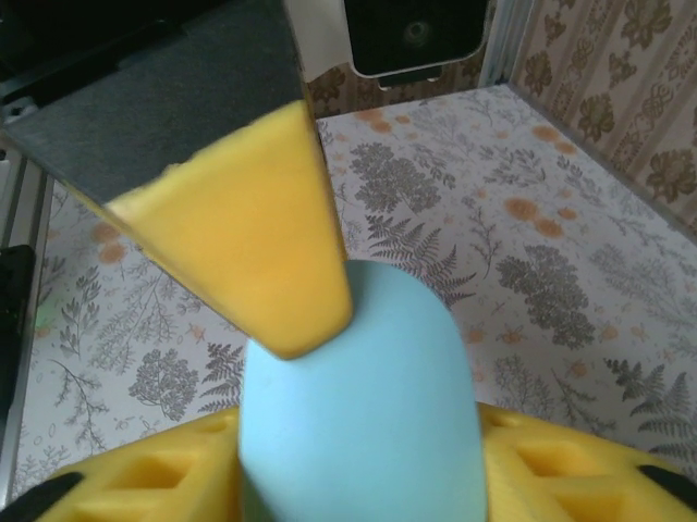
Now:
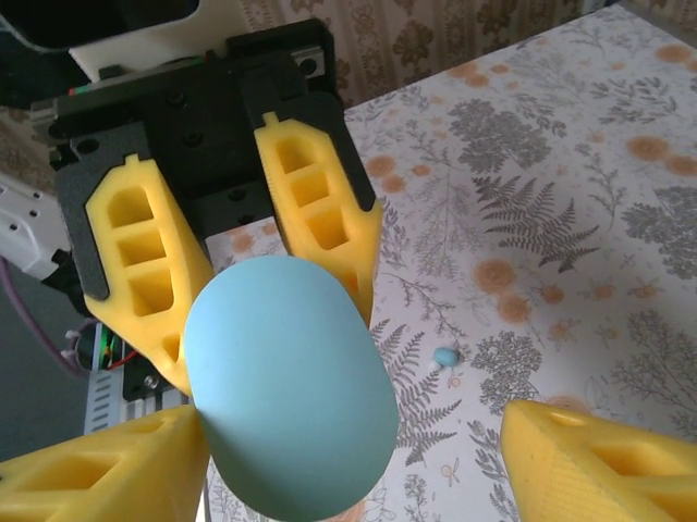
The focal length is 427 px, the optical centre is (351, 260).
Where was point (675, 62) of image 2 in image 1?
[546, 141]
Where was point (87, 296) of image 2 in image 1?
moved
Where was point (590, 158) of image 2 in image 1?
[474, 211]
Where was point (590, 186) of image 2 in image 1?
[472, 236]
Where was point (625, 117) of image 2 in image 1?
[505, 180]
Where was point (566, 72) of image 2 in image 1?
[460, 132]
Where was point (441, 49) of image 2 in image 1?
[351, 93]
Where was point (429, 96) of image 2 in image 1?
[334, 133]
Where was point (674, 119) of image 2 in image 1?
[543, 187]
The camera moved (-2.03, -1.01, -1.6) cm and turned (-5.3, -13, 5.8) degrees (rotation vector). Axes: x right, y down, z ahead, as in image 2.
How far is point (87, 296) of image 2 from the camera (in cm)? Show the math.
In image 1: it moved, so can't triangulate
Depth ≈ 10.3 cm
